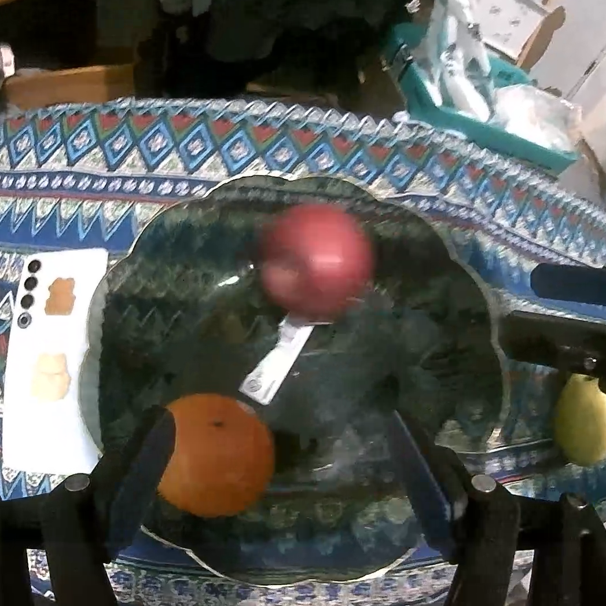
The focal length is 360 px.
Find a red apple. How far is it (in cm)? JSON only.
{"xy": [315, 262], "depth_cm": 18.4}
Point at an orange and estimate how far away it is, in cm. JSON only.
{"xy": [218, 454], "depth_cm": 15.3}
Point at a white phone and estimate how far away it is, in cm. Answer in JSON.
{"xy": [55, 355], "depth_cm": 20.3}
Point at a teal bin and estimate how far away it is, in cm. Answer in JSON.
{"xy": [472, 118], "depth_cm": 38.1}
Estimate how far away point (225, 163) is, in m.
0.271
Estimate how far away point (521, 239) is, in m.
0.299
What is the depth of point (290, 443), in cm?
21.1
